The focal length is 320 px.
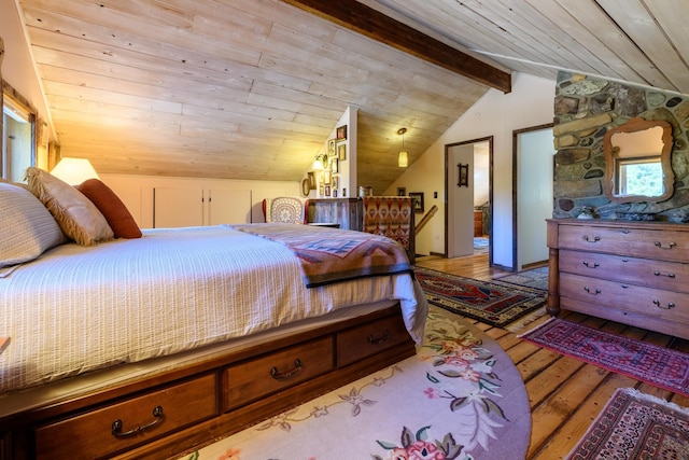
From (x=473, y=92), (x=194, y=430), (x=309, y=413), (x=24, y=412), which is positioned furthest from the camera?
(x=473, y=92)

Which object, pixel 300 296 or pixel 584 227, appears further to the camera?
pixel 584 227

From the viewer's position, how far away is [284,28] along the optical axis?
2.90m

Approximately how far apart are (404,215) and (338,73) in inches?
82.3

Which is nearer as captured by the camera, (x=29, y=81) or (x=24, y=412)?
(x=24, y=412)

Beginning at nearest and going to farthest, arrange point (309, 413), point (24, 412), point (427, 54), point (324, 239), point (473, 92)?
point (24, 412) < point (309, 413) < point (324, 239) < point (427, 54) < point (473, 92)

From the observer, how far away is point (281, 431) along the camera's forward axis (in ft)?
4.43

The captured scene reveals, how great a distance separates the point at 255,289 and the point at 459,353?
4.74 feet

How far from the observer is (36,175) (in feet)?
4.93

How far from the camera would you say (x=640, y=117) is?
265 cm

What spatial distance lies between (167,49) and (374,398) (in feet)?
10.6

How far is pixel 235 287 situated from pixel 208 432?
597 mm

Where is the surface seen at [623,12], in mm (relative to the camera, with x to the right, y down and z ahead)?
(1209, -941, 1372)

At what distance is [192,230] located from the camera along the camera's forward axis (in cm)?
243

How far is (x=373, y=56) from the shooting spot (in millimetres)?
3492

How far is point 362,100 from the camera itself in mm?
4117

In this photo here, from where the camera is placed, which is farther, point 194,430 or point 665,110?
point 665,110

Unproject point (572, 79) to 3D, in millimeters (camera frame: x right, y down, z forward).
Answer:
(2188, -1449, 3047)

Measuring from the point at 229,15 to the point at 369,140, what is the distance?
2726 millimetres

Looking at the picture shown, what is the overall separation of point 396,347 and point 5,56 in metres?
3.13

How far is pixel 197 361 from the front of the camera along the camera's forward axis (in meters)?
1.22

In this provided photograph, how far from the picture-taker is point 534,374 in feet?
5.90

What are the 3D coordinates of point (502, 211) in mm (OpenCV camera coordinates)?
(2264, -263, 4551)
